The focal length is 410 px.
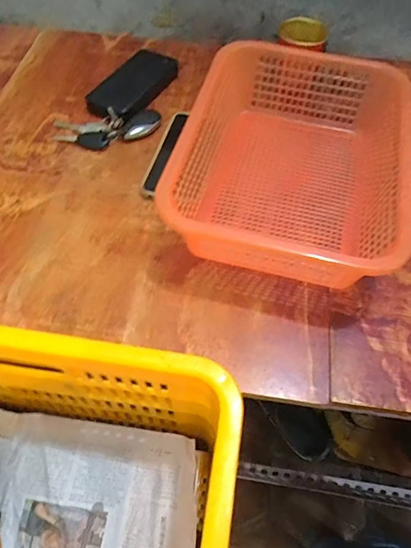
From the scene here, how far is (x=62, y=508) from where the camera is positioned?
17.90 inches

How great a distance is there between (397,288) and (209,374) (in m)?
0.252

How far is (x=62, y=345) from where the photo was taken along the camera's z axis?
34.7cm

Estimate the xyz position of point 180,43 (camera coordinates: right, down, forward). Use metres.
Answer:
(-0.041, -0.383, 0.689)

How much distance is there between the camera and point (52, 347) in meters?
0.348

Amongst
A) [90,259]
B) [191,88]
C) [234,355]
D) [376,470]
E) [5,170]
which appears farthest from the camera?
[376,470]

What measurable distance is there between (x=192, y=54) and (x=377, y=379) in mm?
586

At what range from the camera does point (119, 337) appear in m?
0.426

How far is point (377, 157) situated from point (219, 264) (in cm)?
24.6

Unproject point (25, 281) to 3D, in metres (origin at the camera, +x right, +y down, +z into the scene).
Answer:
(-0.199, 0.008, 0.457)

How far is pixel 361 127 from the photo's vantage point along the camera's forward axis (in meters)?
0.574

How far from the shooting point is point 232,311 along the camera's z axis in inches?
17.38

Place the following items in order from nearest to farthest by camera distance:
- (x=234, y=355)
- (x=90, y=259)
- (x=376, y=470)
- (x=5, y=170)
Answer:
(x=234, y=355) → (x=90, y=259) → (x=5, y=170) → (x=376, y=470)

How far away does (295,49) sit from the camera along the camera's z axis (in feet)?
1.768

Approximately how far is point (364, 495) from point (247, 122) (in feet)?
2.494

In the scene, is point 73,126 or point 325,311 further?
point 73,126

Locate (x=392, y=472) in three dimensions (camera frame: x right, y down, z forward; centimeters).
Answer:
(40.8, 43.3, 88.3)

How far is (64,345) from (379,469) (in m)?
0.829

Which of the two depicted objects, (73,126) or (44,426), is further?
(73,126)

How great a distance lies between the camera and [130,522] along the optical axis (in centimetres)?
45.2

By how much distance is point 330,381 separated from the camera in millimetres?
405

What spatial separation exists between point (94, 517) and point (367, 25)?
0.790 m

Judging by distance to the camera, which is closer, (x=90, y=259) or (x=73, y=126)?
(x=90, y=259)
